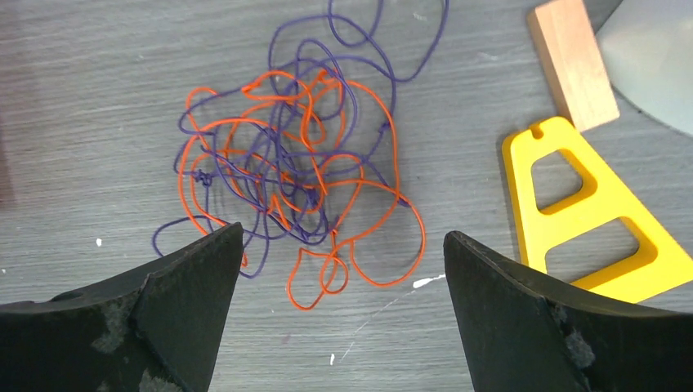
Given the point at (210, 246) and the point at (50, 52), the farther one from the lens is the point at (50, 52).
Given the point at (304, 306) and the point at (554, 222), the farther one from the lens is the point at (304, 306).
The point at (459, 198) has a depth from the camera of 22.7 cm.
